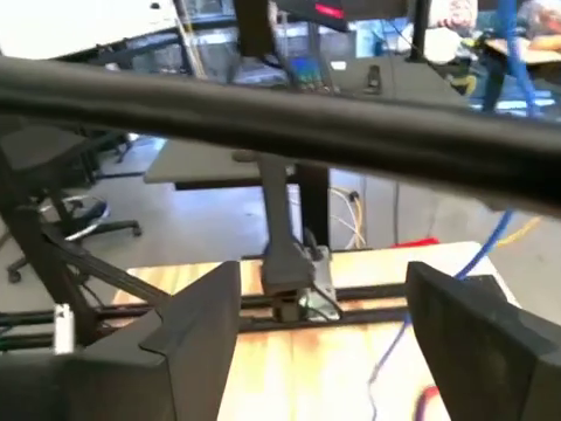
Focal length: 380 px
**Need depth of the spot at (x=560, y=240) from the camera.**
1.86m.

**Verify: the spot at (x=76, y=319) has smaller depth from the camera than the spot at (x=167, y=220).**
Yes.

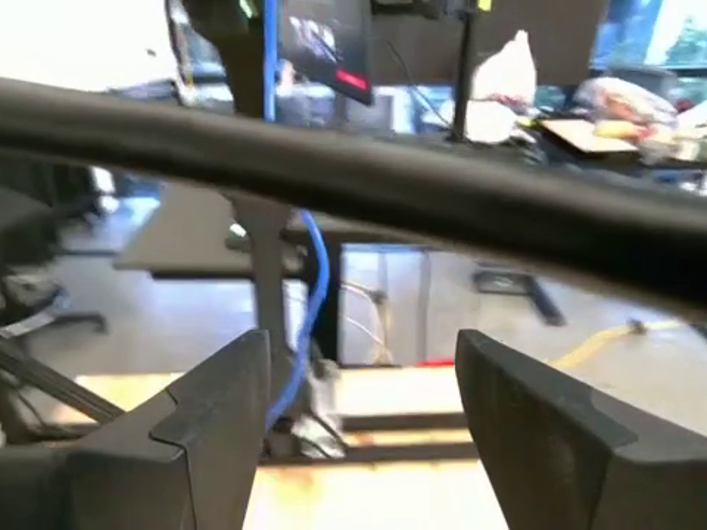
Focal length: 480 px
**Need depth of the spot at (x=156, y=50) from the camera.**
2.63m.

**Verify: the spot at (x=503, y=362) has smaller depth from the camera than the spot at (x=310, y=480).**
Yes.

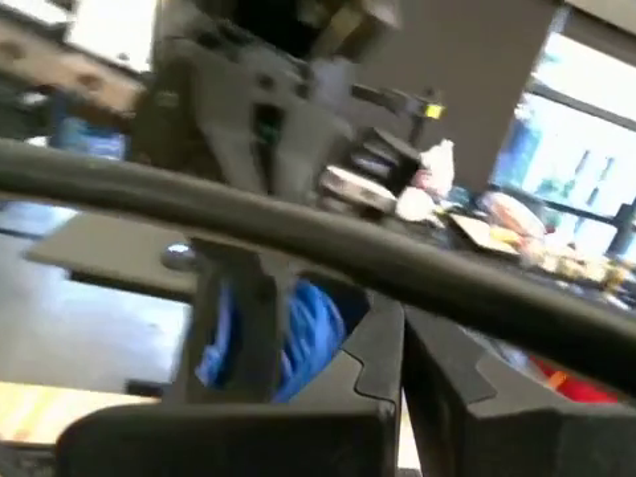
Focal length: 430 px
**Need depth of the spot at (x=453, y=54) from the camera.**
2.95m.

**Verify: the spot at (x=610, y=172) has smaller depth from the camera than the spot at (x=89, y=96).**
No.

